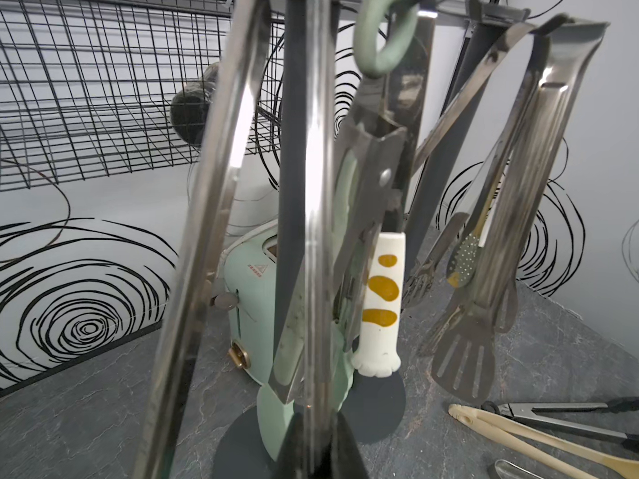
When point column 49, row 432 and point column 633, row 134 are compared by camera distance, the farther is point column 633, row 134.
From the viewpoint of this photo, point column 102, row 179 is 36.5 cm away.
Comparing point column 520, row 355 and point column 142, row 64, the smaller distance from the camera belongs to point column 142, row 64.
